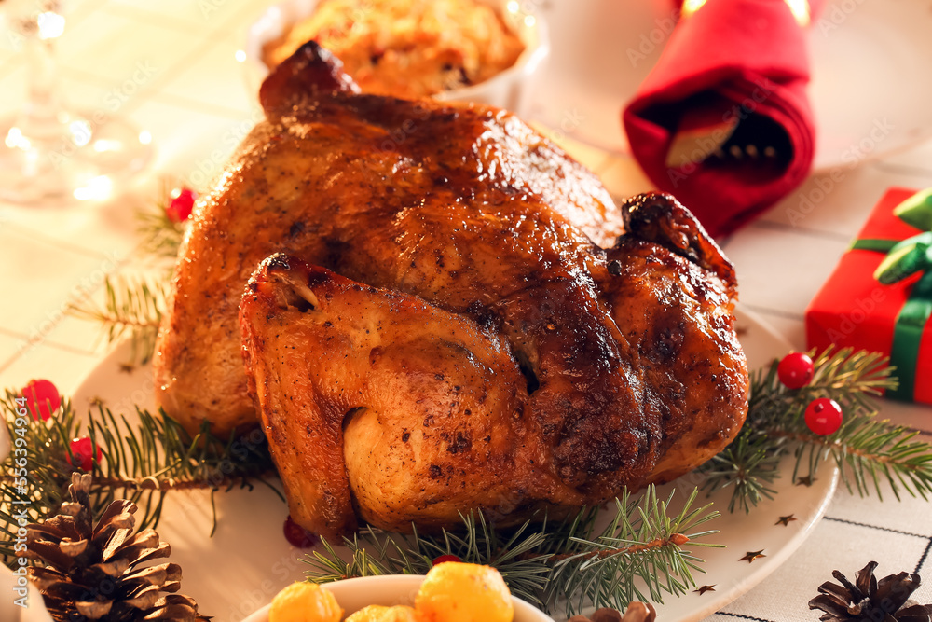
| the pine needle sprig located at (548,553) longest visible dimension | 14.5 cm |
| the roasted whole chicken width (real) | 15.6 cm |
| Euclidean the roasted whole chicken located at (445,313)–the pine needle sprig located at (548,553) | 9.5 cm |
